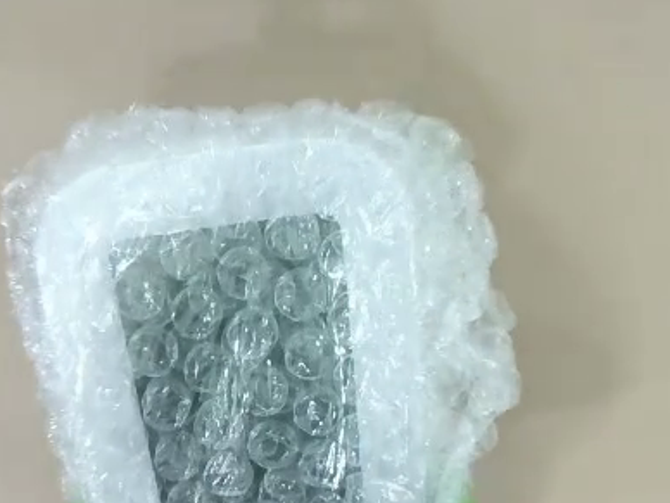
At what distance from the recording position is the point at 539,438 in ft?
0.888

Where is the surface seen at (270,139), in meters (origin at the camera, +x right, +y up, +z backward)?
(-0.010, 0.019, -0.102)

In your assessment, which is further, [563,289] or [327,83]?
[563,289]

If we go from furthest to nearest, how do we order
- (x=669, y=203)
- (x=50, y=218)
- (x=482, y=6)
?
1. (x=669, y=203)
2. (x=482, y=6)
3. (x=50, y=218)

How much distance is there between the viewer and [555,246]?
0.243m

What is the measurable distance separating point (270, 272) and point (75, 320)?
3.5 cm

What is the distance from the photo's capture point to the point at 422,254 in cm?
10.3

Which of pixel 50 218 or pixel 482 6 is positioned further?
pixel 482 6

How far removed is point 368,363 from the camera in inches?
4.14

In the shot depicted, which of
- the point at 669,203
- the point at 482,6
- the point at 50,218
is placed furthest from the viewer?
the point at 669,203

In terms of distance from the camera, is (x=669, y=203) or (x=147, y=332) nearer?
(x=147, y=332)

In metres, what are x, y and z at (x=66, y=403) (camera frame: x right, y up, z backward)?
(-0.048, -0.027, -0.103)

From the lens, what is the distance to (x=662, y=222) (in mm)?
238

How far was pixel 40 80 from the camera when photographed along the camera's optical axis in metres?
0.222

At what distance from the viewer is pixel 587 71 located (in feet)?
0.725

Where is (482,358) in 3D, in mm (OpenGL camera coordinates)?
(26, -19, -108)

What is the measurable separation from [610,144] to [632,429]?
13.5 centimetres

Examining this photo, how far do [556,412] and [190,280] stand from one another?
21.7 cm

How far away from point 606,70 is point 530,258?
81mm

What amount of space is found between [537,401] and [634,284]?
0.220 ft

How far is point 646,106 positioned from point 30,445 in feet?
1.045

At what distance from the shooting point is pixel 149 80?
223 millimetres

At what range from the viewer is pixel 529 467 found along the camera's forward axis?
0.276 metres
